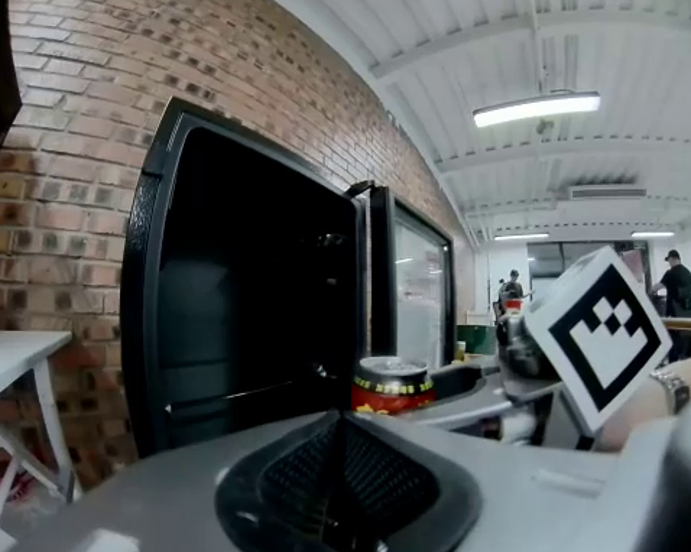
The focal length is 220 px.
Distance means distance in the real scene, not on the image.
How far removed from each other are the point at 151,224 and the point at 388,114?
1978mm

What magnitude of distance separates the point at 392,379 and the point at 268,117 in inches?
37.21

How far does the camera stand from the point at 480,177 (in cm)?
294.9

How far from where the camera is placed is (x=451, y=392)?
170 mm

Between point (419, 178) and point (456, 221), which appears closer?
point (419, 178)

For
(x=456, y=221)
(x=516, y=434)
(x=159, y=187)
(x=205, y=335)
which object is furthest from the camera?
(x=456, y=221)

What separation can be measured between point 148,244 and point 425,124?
112.91 inches

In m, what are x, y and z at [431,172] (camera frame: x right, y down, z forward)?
(0.988, -1.204, 2.394)

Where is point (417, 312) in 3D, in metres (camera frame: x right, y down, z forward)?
(0.179, 0.089, 0.529)

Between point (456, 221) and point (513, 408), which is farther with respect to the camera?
point (456, 221)

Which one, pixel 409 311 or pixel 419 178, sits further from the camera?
pixel 419 178

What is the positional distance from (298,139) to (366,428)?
1006mm

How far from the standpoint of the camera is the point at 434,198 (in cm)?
236.2

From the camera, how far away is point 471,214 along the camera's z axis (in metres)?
3.732

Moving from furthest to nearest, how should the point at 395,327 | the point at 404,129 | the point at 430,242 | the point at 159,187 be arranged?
the point at 404,129
the point at 430,242
the point at 395,327
the point at 159,187

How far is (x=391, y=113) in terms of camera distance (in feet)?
5.421

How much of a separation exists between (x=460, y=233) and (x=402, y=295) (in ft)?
12.174

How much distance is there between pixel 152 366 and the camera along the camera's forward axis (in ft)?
0.486

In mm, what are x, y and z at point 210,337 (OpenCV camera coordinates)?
(-327, 142, 460)

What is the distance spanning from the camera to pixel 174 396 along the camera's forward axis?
367 millimetres

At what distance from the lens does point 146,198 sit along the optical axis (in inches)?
6.39

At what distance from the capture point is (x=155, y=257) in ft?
0.544

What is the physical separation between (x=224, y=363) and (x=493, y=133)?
3.253 m
